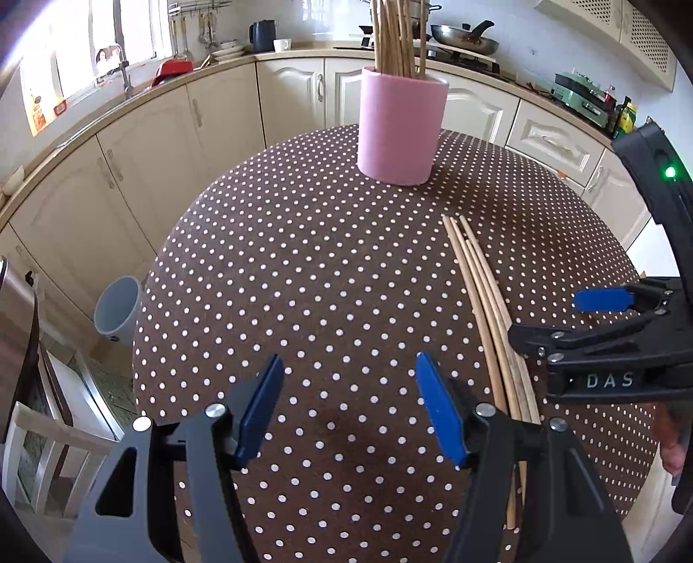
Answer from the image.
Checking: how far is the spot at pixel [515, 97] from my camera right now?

0.661 m

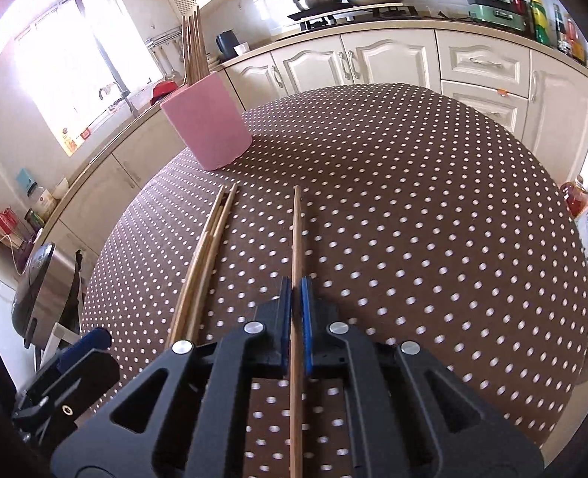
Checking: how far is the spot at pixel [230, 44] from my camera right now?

1.235 m

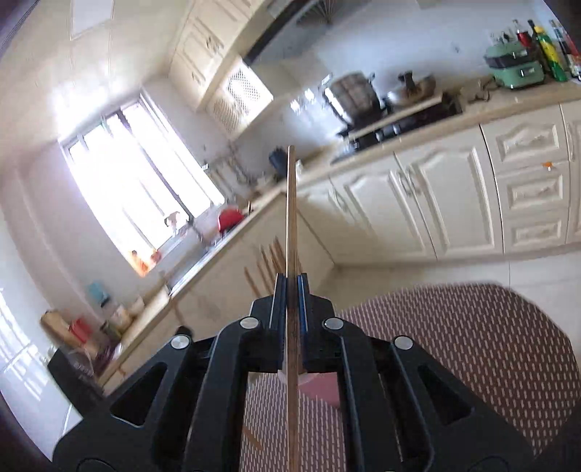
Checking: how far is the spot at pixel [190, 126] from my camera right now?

1.741 m

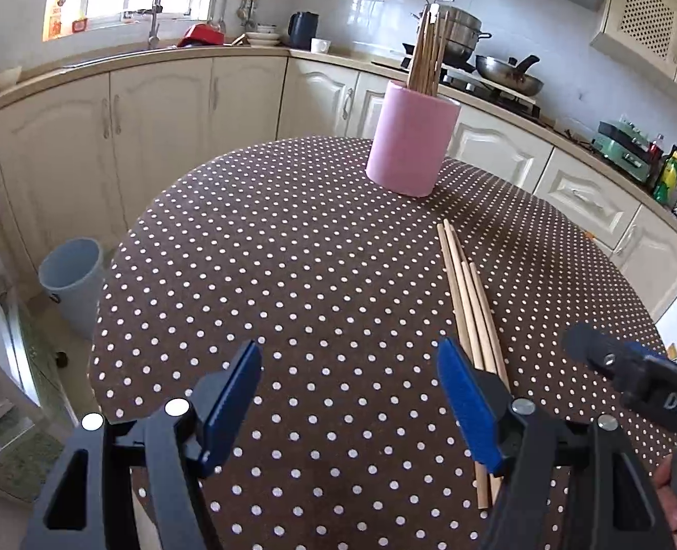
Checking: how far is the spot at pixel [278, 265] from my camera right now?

0.216 m

